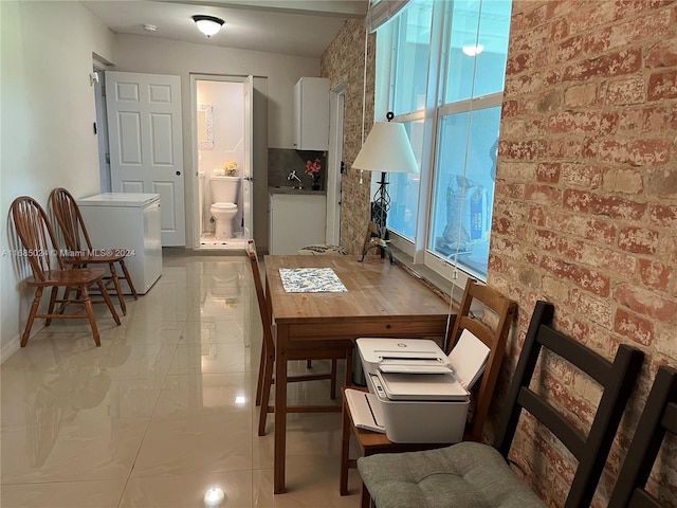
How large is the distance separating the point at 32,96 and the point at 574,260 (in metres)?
3.74

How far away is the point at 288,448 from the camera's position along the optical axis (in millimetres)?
2340

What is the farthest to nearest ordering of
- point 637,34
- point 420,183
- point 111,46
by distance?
1. point 111,46
2. point 420,183
3. point 637,34

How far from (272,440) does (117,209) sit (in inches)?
111

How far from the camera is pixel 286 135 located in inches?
249

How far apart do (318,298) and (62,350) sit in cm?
212

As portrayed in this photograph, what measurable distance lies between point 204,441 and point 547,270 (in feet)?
5.65

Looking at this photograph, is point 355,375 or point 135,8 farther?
point 135,8

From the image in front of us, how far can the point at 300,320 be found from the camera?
6.31 ft

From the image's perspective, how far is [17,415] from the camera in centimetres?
250

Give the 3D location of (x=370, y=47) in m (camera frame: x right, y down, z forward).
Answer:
(0.24, -1.55, 3.74)

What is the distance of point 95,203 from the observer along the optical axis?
169 inches

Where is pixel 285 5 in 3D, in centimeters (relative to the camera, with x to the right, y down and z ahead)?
(-38, -178, 359)

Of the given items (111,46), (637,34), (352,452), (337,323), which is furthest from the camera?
(111,46)

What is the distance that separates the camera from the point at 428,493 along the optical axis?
53.6 inches

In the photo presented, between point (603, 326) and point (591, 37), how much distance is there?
758mm

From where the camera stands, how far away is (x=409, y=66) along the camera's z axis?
10.5 ft

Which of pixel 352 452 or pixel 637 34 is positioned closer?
pixel 637 34

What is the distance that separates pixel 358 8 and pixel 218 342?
2.62 m

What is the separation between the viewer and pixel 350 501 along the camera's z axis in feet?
6.58

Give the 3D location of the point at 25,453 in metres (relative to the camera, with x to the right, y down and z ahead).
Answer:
(-1.38, 0.88, 2.20)

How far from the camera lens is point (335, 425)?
100.0 inches

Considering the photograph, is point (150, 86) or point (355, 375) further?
point (150, 86)
